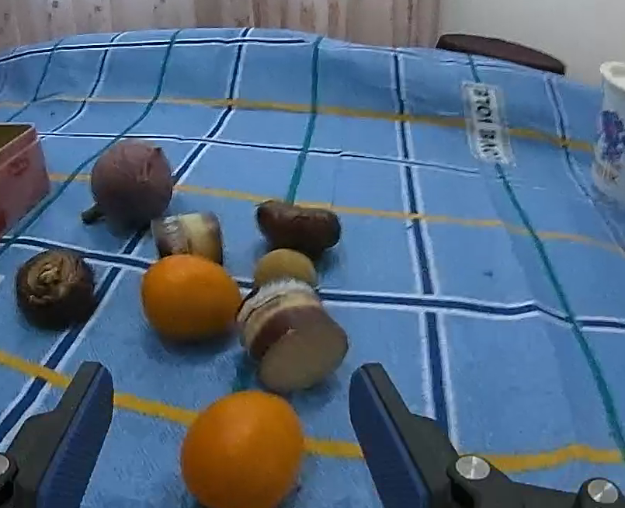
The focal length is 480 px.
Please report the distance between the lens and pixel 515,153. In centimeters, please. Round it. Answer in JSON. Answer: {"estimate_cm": 38}
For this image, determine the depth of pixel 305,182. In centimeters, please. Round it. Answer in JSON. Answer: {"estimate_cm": 31}
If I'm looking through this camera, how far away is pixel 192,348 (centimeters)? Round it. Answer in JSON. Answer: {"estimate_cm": 19}
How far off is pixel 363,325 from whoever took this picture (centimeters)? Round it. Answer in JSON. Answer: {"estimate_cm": 20}
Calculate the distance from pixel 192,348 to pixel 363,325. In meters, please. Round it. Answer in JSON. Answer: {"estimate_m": 0.07}
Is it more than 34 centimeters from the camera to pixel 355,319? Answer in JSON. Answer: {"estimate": false}
